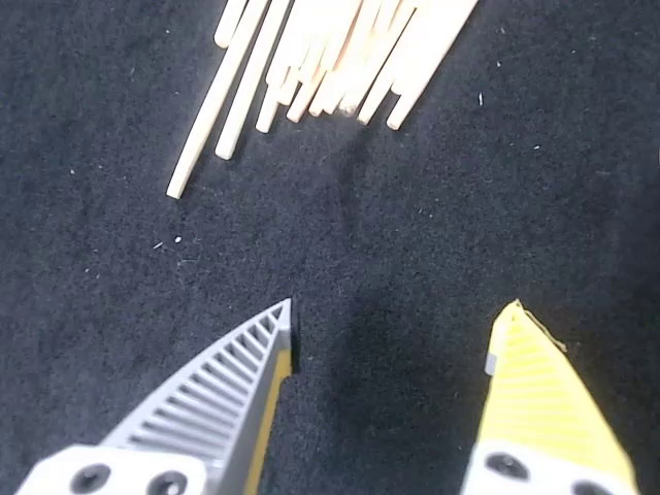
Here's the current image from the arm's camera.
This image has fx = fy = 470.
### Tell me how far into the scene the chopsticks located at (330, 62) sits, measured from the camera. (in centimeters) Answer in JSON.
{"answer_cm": 15.6}

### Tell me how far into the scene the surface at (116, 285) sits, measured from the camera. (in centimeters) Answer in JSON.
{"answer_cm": 15.8}

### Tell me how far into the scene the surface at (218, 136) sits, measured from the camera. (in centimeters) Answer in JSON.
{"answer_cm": 16.4}

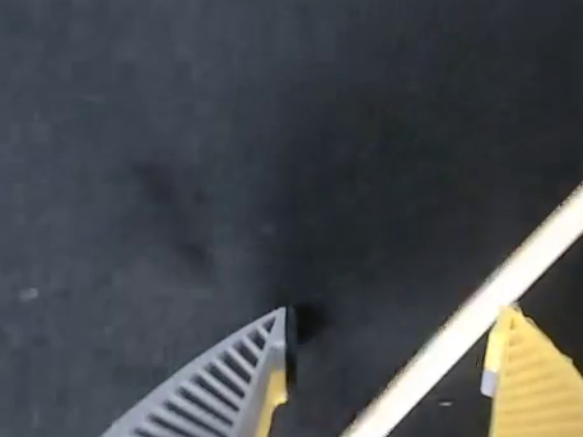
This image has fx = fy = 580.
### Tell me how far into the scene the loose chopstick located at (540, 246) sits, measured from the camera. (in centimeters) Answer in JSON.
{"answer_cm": 11.3}

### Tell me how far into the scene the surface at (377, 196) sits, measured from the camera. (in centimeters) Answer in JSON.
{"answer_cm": 11.1}

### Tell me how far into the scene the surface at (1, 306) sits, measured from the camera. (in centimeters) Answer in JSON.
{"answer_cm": 12.4}

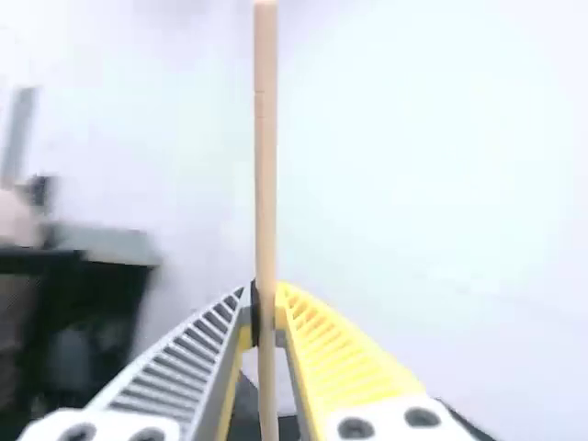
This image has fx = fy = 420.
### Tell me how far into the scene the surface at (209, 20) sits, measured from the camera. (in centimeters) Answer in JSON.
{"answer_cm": 140.7}

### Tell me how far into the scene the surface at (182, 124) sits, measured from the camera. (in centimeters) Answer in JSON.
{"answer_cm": 137.4}

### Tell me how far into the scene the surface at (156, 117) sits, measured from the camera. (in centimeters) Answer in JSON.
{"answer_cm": 134.1}

